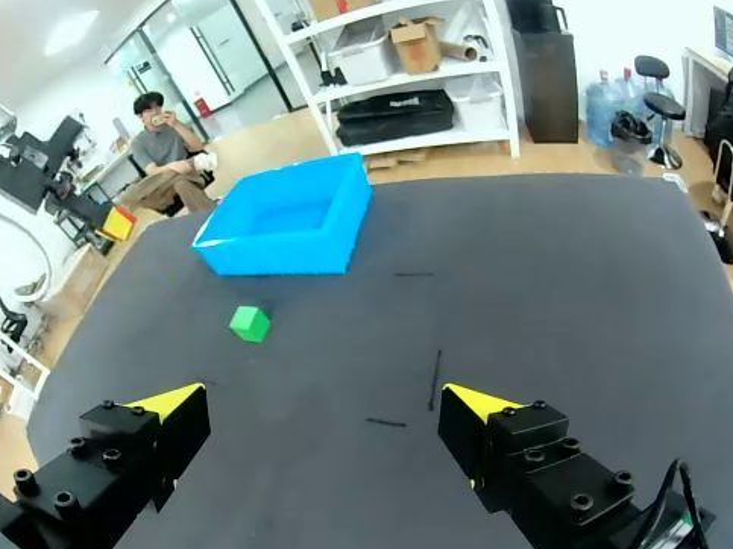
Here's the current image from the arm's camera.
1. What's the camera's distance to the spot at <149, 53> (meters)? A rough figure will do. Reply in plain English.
Approximately 2.6 meters.
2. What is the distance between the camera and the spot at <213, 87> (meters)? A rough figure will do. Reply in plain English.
3.2 meters or so.
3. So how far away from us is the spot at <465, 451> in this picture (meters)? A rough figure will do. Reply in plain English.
It's about 0.1 meters away.
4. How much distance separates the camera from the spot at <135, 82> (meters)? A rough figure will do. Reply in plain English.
That's 2.8 meters.
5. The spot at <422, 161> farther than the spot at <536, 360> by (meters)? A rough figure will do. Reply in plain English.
Approximately 1.6 meters.
